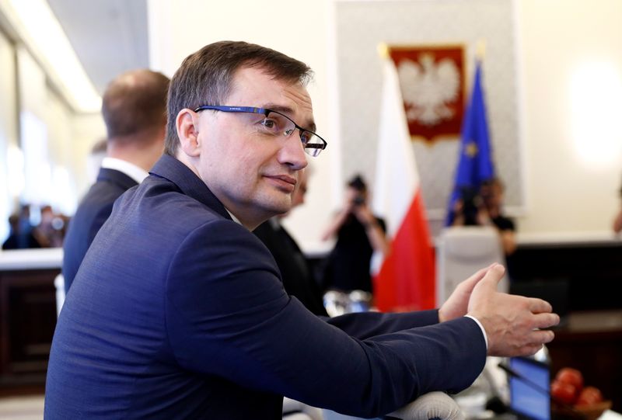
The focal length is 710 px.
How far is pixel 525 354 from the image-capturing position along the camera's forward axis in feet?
3.87

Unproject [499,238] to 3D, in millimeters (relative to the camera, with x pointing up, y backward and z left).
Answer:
(-241, -5984, -1580)

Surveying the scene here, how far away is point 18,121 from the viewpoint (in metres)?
8.13

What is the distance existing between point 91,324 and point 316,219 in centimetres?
599

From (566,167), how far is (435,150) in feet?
4.56

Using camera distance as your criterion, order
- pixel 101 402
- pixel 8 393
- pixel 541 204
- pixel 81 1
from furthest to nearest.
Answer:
1. pixel 541 204
2. pixel 81 1
3. pixel 8 393
4. pixel 101 402

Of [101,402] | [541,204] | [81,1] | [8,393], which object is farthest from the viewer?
[541,204]

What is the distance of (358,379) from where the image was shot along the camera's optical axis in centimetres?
94

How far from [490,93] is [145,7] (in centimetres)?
355

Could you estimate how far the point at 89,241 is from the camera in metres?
1.79

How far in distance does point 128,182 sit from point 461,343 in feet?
4.01

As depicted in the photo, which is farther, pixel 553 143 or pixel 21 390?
pixel 553 143

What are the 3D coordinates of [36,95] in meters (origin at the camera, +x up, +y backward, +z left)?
(1.35, -8.40, 3.22)

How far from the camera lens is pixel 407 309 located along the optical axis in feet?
16.8

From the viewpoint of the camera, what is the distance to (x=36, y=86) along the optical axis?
831 centimetres

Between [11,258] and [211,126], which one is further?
[11,258]

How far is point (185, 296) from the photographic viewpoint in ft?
2.95

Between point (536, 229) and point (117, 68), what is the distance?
4369 millimetres

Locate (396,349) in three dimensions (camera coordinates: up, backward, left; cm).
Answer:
(-20, -101, -12)

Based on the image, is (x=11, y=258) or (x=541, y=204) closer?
(x=11, y=258)

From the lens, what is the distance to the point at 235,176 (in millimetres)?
1094

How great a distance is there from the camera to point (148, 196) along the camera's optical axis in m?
1.05

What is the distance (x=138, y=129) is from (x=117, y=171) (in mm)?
178
